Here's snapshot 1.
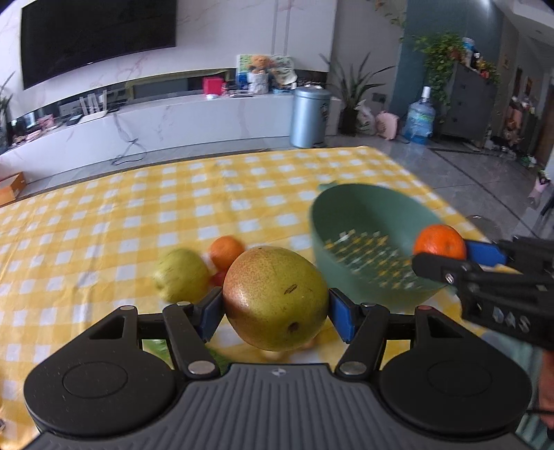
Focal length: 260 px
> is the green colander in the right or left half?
right
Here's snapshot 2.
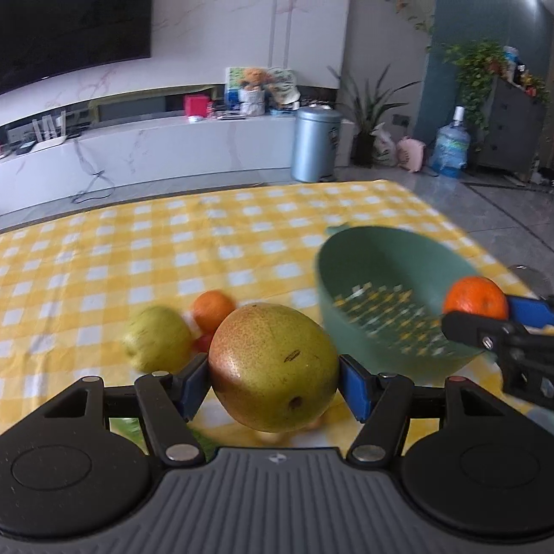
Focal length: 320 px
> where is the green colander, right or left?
right
